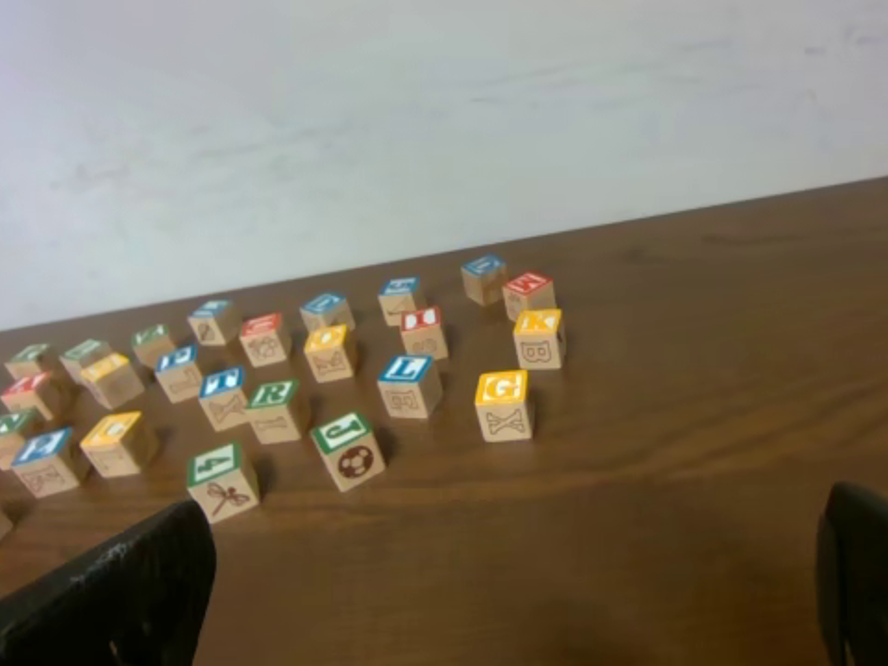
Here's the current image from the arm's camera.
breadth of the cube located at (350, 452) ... 30 millimetres
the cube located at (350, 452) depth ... 343 millimetres
